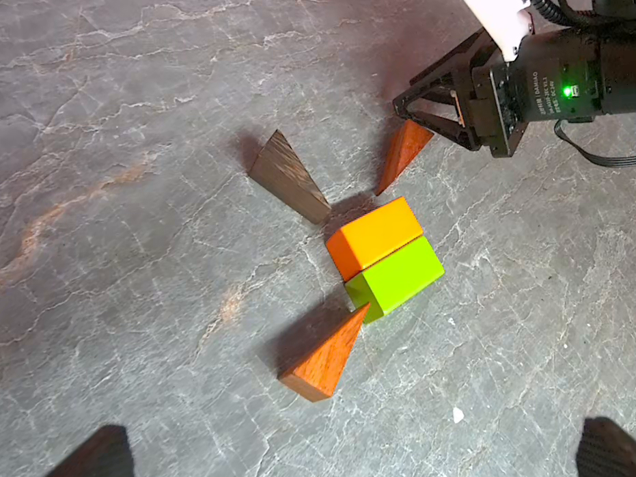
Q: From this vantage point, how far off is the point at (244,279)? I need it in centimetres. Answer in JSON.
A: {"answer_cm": 30}
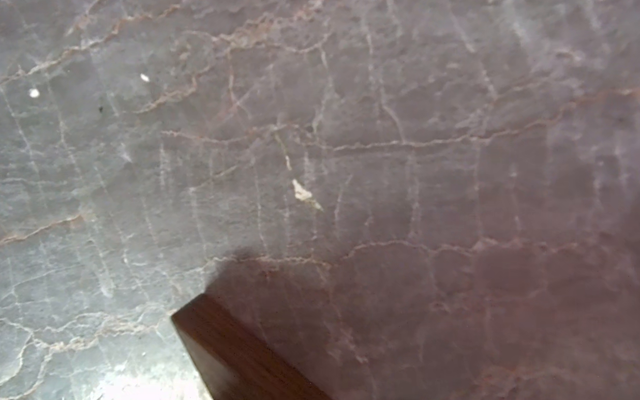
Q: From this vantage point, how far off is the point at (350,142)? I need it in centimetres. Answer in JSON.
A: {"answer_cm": 12}
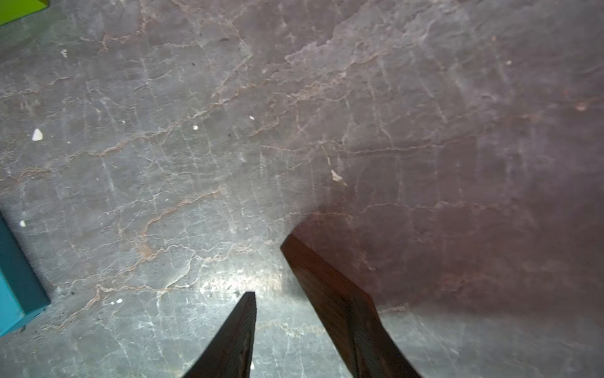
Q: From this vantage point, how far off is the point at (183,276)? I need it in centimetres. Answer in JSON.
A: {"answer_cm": 14}
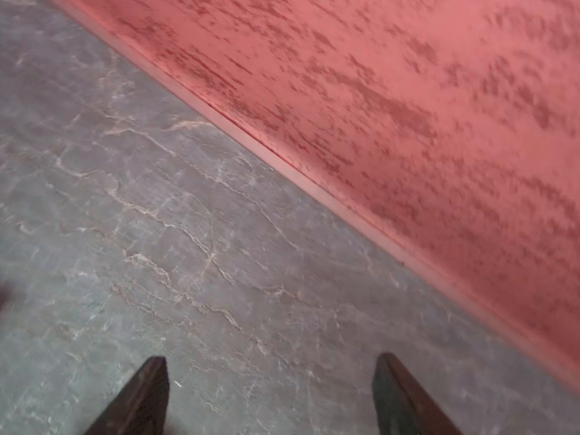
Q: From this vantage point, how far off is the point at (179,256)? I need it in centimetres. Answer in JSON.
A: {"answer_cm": 30}
